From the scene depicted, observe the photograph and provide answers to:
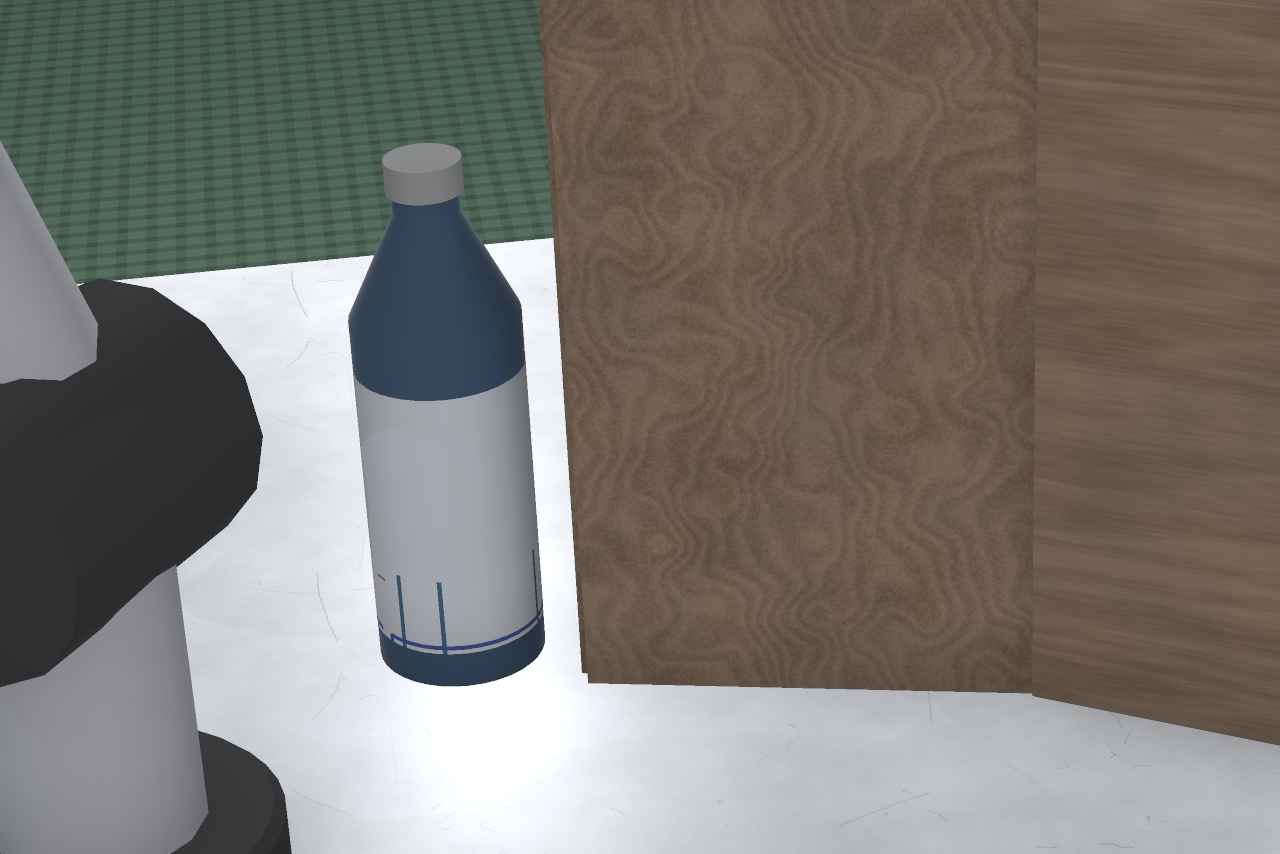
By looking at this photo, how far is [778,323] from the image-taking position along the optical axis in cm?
117.5

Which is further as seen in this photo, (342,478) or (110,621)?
(342,478)

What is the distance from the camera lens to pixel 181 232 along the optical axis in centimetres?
343.2

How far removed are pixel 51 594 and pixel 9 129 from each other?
2809mm

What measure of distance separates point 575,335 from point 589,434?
42 millimetres

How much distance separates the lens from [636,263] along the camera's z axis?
1171 millimetres

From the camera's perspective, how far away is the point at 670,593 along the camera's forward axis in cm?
123.4

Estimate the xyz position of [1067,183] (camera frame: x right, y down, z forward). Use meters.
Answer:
(0.152, -0.086, 1.126)

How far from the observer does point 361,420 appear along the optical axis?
122.9 cm

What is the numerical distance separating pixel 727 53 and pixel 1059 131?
4.75 inches

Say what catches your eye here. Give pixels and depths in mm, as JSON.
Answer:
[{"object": "bottle", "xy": [445, 438], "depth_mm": 1210}]

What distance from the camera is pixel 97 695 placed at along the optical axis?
1062 mm

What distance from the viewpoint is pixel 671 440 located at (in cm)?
120.3

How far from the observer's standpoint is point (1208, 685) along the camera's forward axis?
1.191 metres

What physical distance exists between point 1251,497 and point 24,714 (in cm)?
44.2

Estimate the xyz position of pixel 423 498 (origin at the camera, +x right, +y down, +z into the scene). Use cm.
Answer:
(-8.3, 2.8, 122.2)

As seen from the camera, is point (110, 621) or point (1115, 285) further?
point (1115, 285)

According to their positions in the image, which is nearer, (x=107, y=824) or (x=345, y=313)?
(x=107, y=824)
